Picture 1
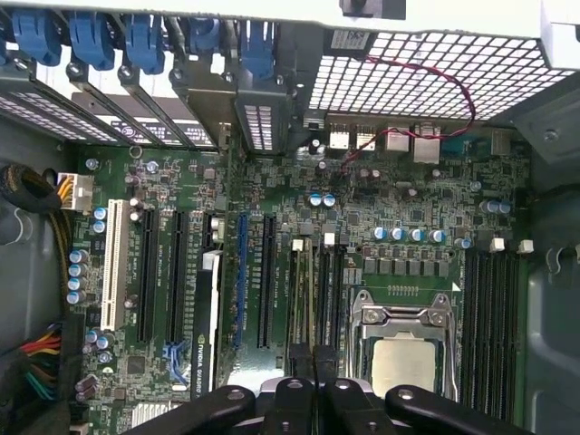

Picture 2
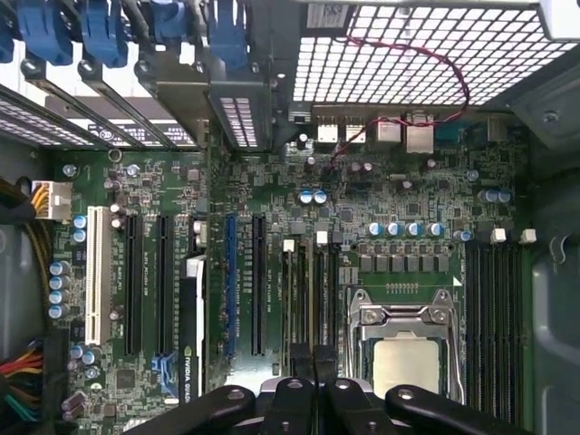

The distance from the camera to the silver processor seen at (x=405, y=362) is 23.2 cm.
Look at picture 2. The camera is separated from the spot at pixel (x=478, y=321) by 23.8 cm.
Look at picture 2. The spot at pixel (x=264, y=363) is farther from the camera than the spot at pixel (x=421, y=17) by 11.2 cm.
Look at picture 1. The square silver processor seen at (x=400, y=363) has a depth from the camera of 24.3 cm.
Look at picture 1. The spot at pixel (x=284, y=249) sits 25.0 cm from the camera.
